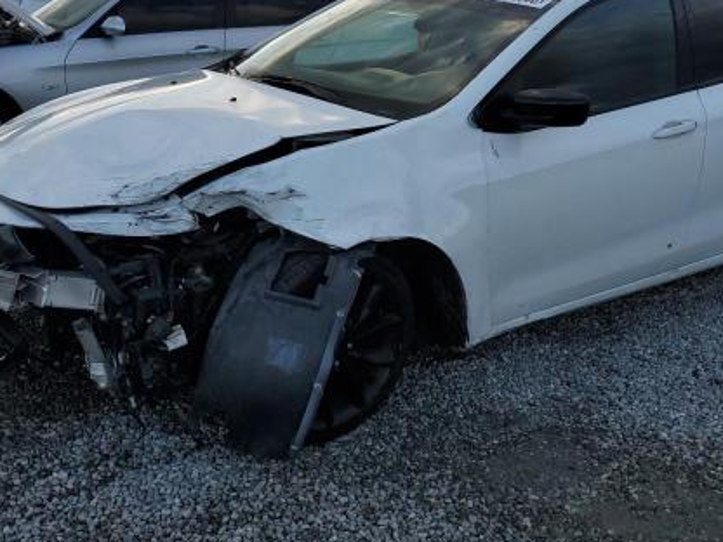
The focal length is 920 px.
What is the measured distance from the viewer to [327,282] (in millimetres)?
2986

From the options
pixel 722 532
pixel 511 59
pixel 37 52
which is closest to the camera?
pixel 722 532

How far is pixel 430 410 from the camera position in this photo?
349 centimetres

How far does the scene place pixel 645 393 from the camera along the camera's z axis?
3.64 m

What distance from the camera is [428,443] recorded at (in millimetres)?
3271

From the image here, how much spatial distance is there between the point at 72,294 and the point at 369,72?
156 centimetres

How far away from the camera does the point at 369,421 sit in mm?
3408

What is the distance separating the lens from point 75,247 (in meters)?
2.85

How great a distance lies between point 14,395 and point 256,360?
1.13m

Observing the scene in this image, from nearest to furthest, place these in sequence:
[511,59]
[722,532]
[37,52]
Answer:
[722,532] < [511,59] < [37,52]

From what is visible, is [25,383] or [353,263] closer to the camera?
[353,263]

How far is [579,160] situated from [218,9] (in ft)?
15.0

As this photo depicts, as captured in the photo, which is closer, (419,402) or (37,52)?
(419,402)

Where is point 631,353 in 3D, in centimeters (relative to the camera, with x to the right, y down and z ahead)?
(117, 36, 396)

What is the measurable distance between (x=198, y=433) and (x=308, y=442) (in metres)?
0.37

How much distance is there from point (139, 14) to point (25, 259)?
4.60 meters

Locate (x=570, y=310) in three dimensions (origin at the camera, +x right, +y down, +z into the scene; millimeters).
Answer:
(870, 162, 3788)

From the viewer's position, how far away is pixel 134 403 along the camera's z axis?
9.93 ft

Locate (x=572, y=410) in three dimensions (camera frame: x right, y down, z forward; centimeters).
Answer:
(81, 53, 350)

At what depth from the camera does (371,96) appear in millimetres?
3537

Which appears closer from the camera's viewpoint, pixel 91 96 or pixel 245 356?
pixel 245 356

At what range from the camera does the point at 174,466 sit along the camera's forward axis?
312 cm

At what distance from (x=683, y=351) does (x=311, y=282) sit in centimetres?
189
